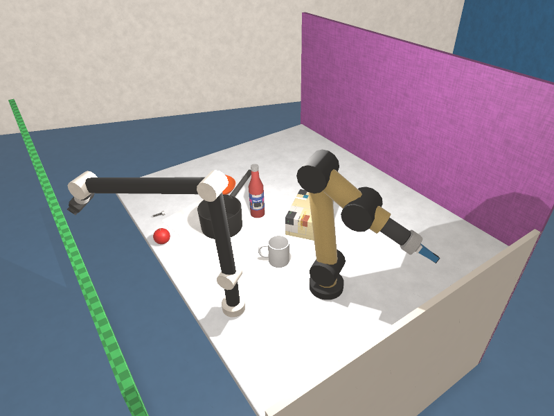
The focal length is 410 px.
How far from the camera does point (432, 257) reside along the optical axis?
1.085 metres

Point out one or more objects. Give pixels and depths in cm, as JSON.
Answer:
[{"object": "mug", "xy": [277, 254], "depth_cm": 142.5}, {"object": "bottle", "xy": [256, 193], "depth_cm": 162.0}]

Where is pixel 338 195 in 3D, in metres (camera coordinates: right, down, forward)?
(0.166, -0.032, 1.103)

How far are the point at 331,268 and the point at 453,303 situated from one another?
387 millimetres

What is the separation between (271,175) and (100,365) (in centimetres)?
119.5

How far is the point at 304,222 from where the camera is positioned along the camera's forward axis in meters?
1.535

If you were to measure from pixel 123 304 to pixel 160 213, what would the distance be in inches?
30.65

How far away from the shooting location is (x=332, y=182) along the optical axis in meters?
1.100

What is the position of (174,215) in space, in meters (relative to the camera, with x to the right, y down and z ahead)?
(-0.426, 0.033, 1.717)

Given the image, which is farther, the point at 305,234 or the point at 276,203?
the point at 276,203

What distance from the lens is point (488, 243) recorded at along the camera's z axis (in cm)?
153.7

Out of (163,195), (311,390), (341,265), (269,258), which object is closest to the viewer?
(311,390)

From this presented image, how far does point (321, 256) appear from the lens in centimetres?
126.4

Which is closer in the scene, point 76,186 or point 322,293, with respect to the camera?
point 76,186

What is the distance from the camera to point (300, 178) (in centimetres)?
111.6

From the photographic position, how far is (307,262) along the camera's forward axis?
1.481 meters

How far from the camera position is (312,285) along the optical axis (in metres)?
1.348

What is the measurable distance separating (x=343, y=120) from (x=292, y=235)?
764mm
